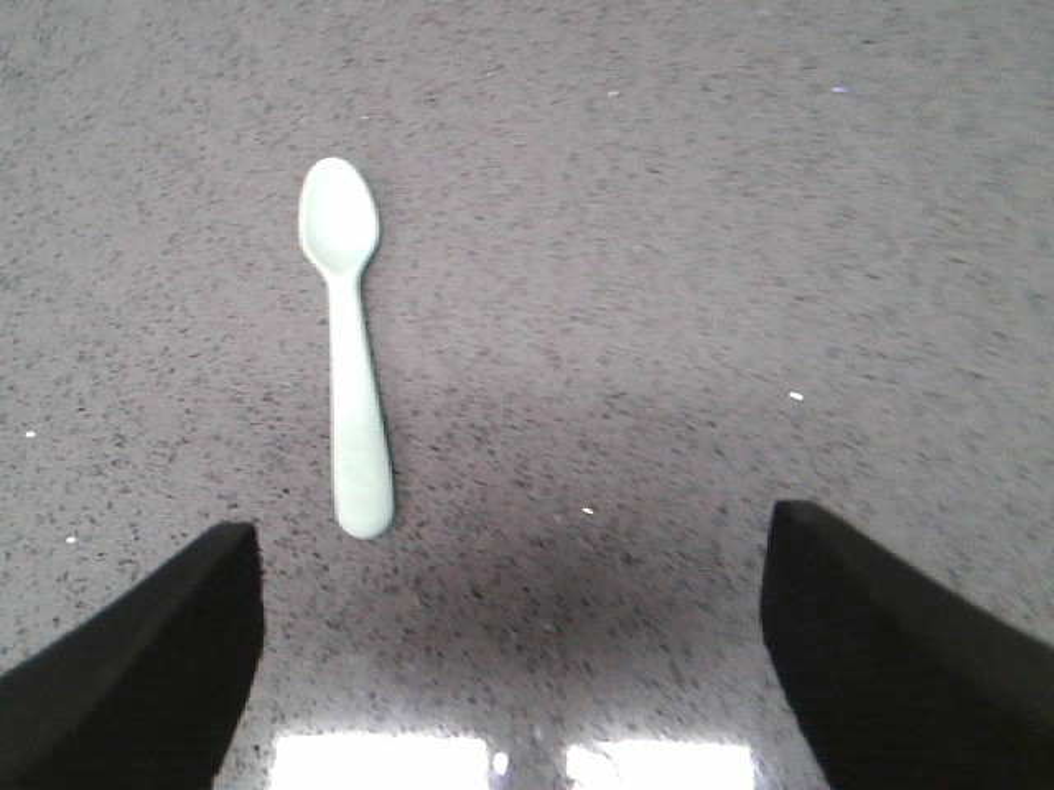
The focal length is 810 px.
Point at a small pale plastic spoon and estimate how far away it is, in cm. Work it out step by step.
Position in the image: (338, 209)
Endpoints: (335, 158), (355, 536)
Apparent size = √((355 - 335)² + (536 - 158)²) = 379 px
Real size ≈ 15.9 cm
Depth = focal length · real size / apparent size = 810 · 15.9 / 379 = 34.0 cm
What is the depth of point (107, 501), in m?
0.317
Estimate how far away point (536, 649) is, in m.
0.296
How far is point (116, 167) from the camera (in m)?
0.365
